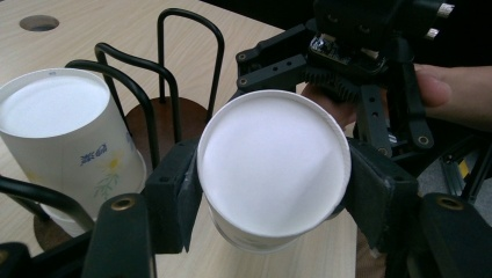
What gripper opening do I need for the cup at x=274, y=155?
0.051 m
Tell me how far into the scene the cup at x=274, y=155 sits, measured from the camera.
0.086 m
